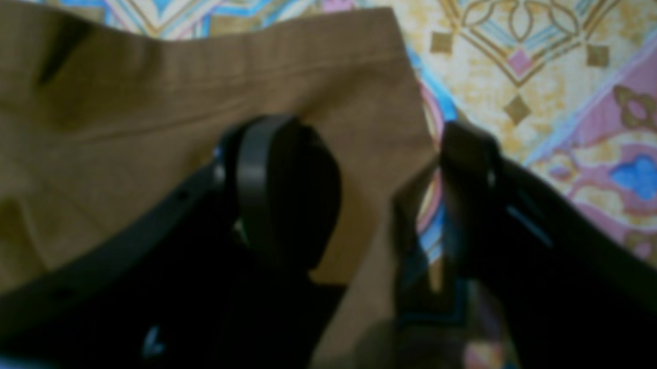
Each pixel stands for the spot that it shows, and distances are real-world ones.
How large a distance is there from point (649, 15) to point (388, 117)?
0.313ft

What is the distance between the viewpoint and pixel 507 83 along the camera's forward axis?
0.379 ft

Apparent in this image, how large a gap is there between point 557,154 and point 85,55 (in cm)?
15.5

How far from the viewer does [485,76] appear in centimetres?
11.7

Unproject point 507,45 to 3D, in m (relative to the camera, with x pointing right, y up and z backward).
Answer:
(0.060, 0.047, -0.117)

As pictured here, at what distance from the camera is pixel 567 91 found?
112 millimetres

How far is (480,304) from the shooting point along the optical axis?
108 mm

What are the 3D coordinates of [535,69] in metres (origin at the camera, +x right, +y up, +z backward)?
(0.069, 0.038, -0.114)

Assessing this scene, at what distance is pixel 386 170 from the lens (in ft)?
0.345

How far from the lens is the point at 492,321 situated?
0.107 meters

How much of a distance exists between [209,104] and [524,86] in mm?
101

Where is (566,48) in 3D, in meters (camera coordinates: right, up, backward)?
(0.079, 0.045, -0.113)

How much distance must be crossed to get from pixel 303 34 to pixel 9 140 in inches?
3.72

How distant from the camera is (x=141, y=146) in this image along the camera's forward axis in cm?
11.6

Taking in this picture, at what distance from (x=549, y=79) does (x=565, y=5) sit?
0.028 meters

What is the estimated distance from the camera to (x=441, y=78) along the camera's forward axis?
0.394 feet

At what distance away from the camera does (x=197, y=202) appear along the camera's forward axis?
7.9 cm

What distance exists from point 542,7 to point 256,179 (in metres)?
0.112
